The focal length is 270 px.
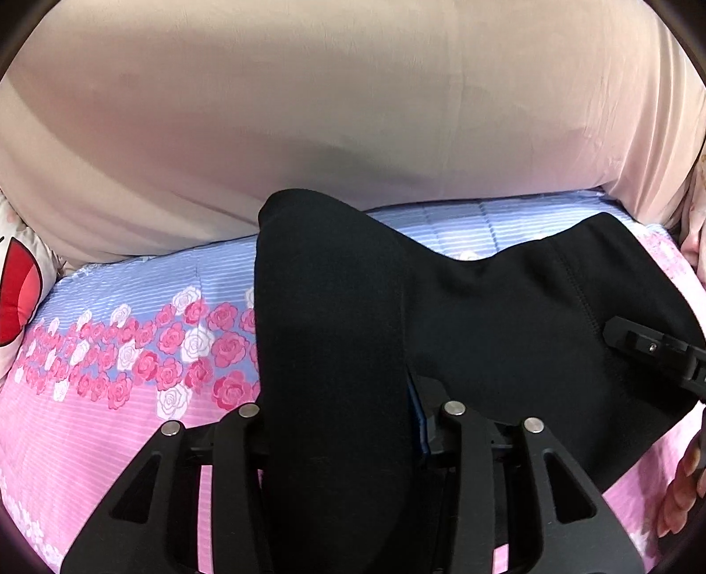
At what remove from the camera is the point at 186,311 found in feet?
0.709

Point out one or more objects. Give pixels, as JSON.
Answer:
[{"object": "beige curtain", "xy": [353, 109]}, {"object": "black pants", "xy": [508, 318]}]

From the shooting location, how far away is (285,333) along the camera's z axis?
9.8 cm

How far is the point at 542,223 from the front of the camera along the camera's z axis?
26.7 centimetres

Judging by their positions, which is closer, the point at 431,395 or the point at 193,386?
the point at 431,395

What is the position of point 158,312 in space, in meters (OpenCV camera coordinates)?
(-0.193, 0.025, 0.221)

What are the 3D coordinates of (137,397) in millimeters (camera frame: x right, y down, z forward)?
(-174, 89, 156)

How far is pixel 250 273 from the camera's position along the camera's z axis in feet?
0.779

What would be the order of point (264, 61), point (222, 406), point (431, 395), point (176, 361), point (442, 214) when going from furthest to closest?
1. point (442, 214)
2. point (176, 361)
3. point (222, 406)
4. point (264, 61)
5. point (431, 395)

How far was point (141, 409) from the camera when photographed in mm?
148

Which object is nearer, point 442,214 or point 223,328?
point 223,328

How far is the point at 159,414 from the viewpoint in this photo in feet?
0.482

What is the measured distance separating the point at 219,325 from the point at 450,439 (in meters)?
0.190

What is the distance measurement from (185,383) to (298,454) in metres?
0.148

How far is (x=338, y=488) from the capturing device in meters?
0.066

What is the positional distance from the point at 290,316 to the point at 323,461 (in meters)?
0.054

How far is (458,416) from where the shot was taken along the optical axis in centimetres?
7.5

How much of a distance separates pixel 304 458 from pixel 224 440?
0.081ft
